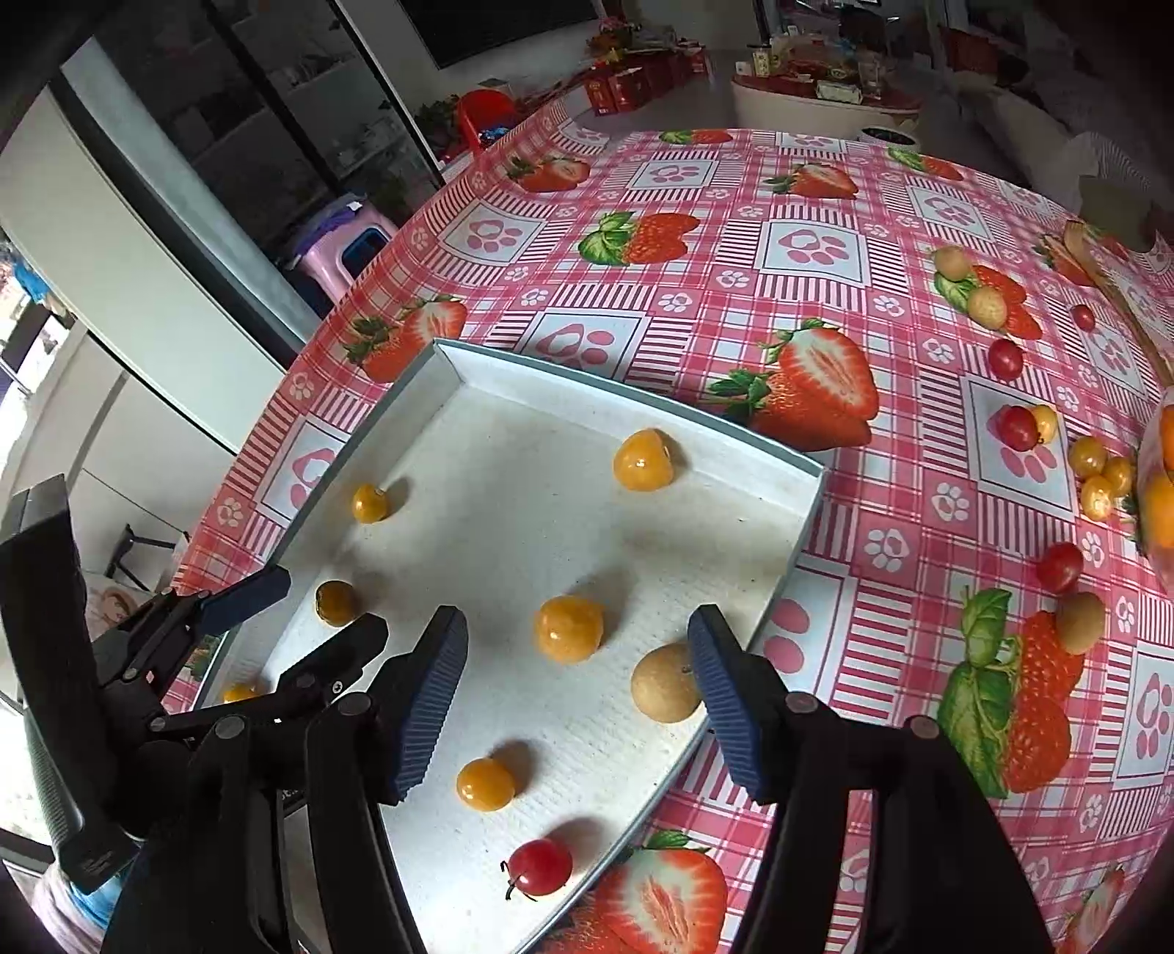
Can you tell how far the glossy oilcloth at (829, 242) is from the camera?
228 mm
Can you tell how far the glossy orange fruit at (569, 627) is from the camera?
149 mm
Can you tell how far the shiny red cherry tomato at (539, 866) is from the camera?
116 mm
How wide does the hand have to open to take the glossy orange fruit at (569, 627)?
25 mm
